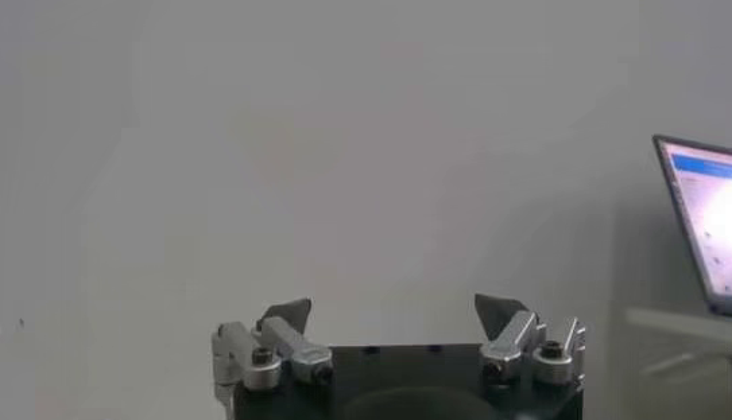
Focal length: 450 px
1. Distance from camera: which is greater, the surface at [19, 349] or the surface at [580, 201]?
The surface at [580, 201] sits farther back.
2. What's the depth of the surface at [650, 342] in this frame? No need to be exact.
I'd estimate 64 cm.
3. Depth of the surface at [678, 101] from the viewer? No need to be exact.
About 69 cm.
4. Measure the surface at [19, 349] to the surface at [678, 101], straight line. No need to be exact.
Just about 99 cm.
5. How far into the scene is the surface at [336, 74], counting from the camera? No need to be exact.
Around 61 cm.
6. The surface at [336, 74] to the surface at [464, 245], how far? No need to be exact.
Around 30 cm, point to point.
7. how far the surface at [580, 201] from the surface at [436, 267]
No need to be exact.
About 25 cm, straight-line.
